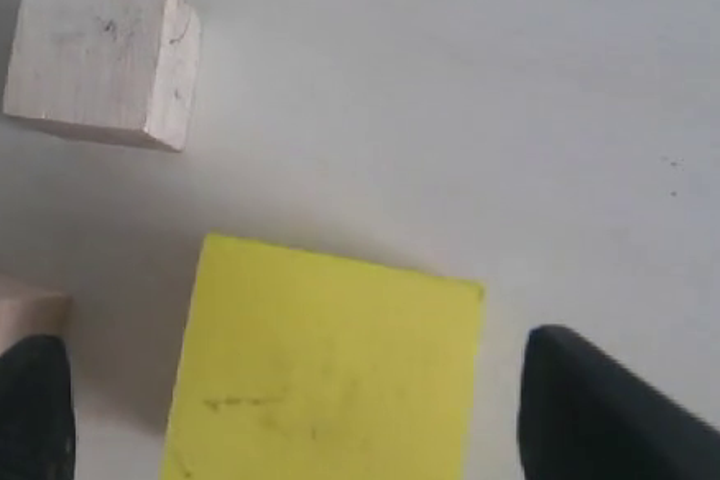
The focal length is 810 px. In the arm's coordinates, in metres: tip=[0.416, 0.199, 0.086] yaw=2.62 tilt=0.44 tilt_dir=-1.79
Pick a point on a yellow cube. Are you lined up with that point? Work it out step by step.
Yellow cube: at (324, 398)
Going straight down, the gripper lands at: (322, 343)
Gap right in the picture ≈ 0.001 m
Gap up in the picture ≈ -0.011 m
Picture right, in the arm's axes = (cos(yaw), sin(yaw)) = (cos(2.62), sin(2.62)) = (-0.867, 0.498)
Picture up, in the arm's axes = (-sin(yaw), cos(yaw)) = (-0.498, -0.867)
Move = gap right * picture right + gap up * picture up = 0.001 * (-0.867, 0.498) + (-0.011) * (-0.498, -0.867) = (0.005, 0.010) m
Target = tip + move = (0.416, 0.199) + (0.005, 0.010) = (0.421, 0.209) m
Length of the move = sqrt(0.005^2 + 0.010^2) = 0.011 m
Lined up (within 0.02 m)? 0.011 < 0.02, so yes
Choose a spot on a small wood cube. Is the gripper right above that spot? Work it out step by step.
Small wood cube: at (109, 45)
Going straight down, the gripper lands at: (322, 343)
Gap right in the picture ≈ -0.058 m
Gap up in the picture ≈ 0.068 m
Picture right, in the arm's axes = (cos(yaw), sin(yaw)) = (cos(2.62), sin(2.62)) = (-0.867, 0.498)
Picture up, in the arm's axes = (-sin(yaw), cos(yaw)) = (-0.498, -0.867)
Move = gap right * picture right + gap up * picture up = -0.058 * (-0.867, 0.498) + 0.068 * (-0.498, -0.867) = (0.016, -0.088) m
Target = tip + move = (0.416, 0.199) + (0.016, -0.088) = (0.432, 0.111) m
Length of the move = sqrt(0.016^2 + (-0.088)^2) = 0.089 m
Lined up (within 0.02 m)? 0.089 >= 0.02, so no
